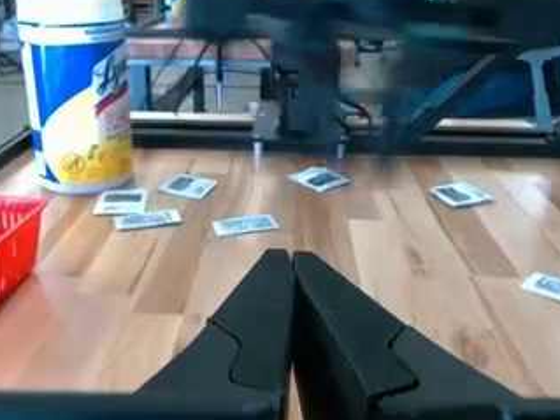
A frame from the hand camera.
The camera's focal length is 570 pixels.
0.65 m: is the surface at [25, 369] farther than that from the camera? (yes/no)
No
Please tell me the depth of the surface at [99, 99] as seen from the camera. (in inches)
23.1 in
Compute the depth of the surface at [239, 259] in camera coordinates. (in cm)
49.3 cm
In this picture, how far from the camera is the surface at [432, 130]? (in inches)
30.2 in
